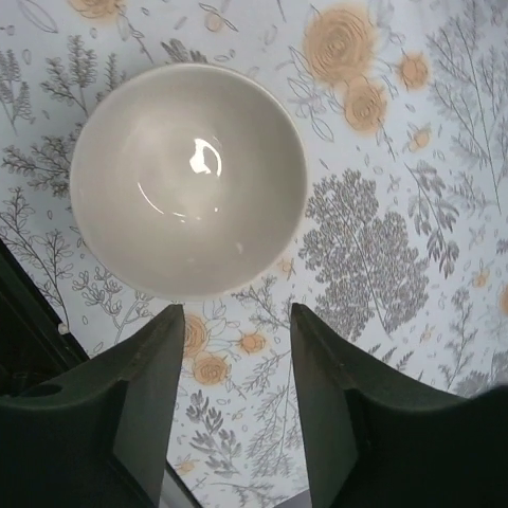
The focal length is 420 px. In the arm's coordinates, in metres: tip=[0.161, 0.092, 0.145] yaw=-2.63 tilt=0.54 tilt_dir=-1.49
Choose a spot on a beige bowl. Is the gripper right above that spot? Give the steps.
Beige bowl: pixel (189, 182)
Where the gripper would land: (189, 212)
Error right in the picture ≈ 0.001 m
Error up in the picture ≈ 0.019 m
Picture right, in the arm's axes = (cos(yaw), sin(yaw)) = (cos(-2.63), sin(-2.63)) = (-0.872, -0.490)
Picture up, in the arm's axes = (-sin(yaw), cos(yaw)) = (0.490, -0.872)
Move = error right · picture right + error up · picture up = 0.001 · (-0.872, -0.490) + 0.019 · (0.490, -0.872) = (0.008, -0.017) m
Goal = tip + move = (0.161, 0.092) + (0.008, -0.017) = (0.169, 0.075) m
Distance to move = √(0.008² + (-0.017)²) = 0.019 m
Lined up (within 0.02 m)? 0.019 < 0.02, so yes
